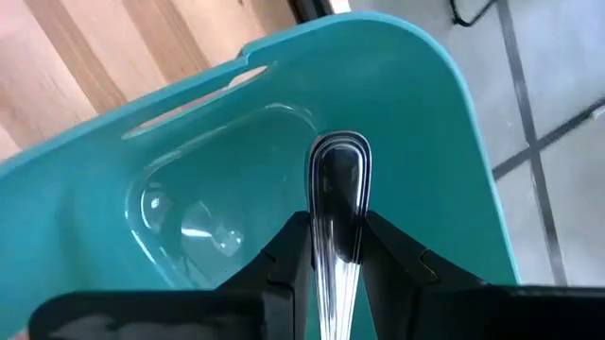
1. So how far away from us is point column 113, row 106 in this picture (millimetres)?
183
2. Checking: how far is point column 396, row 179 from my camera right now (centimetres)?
17.7
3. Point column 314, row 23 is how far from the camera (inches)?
3.7
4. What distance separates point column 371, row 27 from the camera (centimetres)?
10.8
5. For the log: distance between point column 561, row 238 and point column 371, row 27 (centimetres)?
233.4
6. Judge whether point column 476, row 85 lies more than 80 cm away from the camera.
Yes.
